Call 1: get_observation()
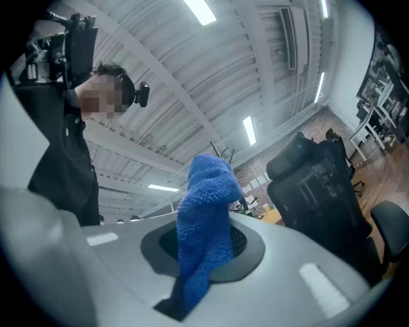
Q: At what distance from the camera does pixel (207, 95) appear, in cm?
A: 168
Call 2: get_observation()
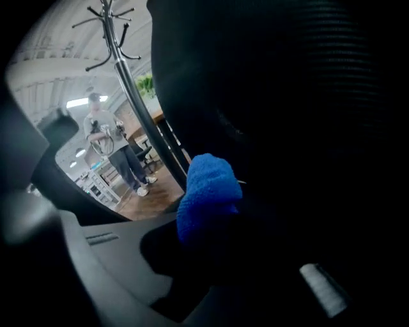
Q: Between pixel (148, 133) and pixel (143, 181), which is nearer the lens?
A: pixel (148, 133)
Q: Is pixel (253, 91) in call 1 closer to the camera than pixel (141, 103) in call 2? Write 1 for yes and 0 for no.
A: 0
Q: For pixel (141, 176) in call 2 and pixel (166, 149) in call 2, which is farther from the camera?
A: pixel (141, 176) in call 2
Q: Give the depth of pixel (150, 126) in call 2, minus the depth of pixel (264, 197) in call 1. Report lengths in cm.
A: -247
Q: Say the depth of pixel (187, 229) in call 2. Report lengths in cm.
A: 6
